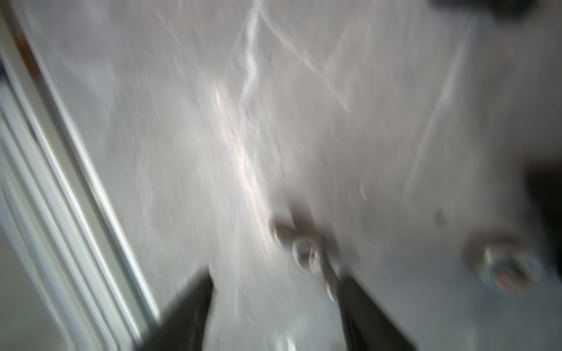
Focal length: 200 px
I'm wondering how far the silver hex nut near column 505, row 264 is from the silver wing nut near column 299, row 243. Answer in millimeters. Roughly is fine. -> ~98 millimeters.
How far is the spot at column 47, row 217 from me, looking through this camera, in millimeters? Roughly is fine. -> ~205 millimeters.
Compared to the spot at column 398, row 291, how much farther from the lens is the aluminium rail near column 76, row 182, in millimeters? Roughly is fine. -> ~68 millimeters.
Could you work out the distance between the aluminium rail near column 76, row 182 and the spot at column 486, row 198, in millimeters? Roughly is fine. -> ~311 millimeters.
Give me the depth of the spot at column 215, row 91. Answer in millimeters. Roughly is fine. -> ~125 millimeters.
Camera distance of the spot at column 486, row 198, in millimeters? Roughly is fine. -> ~99 millimeters.
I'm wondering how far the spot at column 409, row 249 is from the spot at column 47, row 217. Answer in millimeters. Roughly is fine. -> ~329 millimeters.
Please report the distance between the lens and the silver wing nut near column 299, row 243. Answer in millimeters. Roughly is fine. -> ~114 millimeters.
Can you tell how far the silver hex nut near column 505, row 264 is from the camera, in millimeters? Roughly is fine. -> ~93 millimeters.
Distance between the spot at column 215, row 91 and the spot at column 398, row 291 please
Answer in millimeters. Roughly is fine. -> ~163 millimeters.
